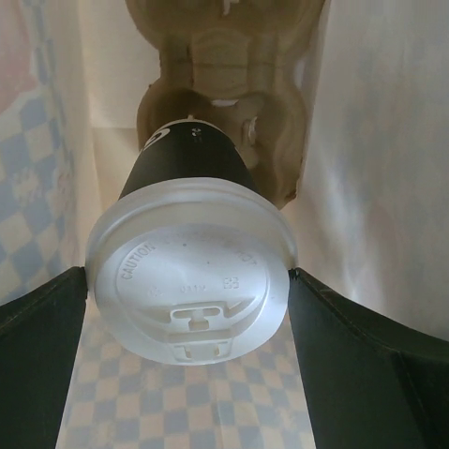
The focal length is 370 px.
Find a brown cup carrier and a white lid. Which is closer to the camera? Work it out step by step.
Brown cup carrier: at (230, 52), depth ≈ 21.9 cm
White lid: at (189, 255), depth ≈ 12.9 cm
Compare the depths: 12.9 < 21.9
Closer: white lid
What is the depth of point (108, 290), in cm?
13.6
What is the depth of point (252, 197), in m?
0.134
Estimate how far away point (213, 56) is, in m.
0.221
